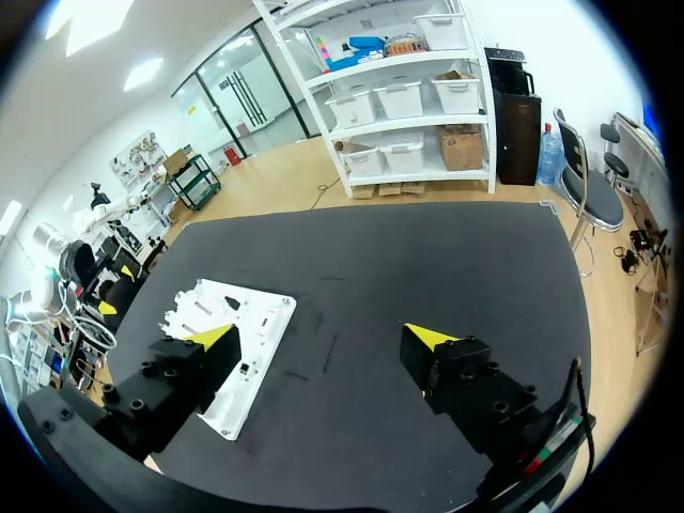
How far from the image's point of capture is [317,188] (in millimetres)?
1915

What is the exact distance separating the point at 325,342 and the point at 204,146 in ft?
14.918

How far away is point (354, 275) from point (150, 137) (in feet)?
14.227

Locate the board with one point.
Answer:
(257, 321)

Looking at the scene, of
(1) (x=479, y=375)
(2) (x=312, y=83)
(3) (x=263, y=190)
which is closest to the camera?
(1) (x=479, y=375)

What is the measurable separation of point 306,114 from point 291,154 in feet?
2.221

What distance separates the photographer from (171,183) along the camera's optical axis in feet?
8.547

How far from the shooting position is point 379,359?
0.820 feet

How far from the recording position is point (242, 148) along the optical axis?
3309 mm

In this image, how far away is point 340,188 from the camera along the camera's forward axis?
179.2 cm

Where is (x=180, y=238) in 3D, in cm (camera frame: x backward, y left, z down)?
(-77.6, 60.9, -4.7)

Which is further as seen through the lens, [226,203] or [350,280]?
[226,203]

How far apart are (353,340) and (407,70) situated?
5.719ft

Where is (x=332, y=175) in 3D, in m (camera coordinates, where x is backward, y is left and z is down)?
(-1.984, -0.028, -0.678)

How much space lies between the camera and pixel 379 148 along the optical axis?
1.350m

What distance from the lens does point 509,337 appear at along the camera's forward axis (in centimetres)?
19.4

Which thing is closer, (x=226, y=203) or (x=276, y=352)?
(x=276, y=352)

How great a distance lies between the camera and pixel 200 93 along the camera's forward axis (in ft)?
8.611
